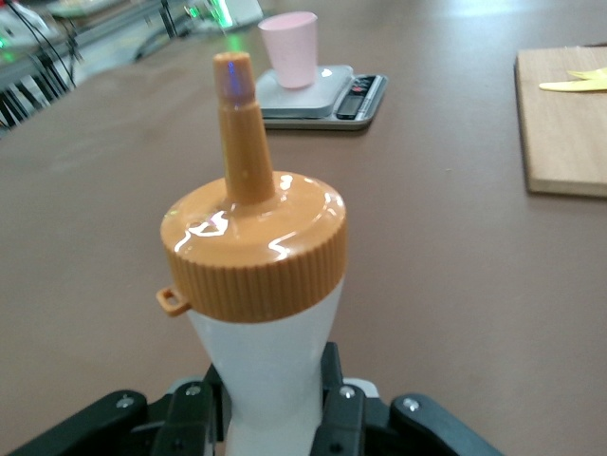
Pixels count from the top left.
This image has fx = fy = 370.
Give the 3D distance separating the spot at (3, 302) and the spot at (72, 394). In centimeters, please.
16.3

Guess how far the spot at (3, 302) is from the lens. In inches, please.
14.4

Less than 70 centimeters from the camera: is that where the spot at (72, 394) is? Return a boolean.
True

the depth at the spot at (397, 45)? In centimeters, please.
70.3

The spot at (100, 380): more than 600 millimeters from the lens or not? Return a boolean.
False

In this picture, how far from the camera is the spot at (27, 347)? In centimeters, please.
32.0

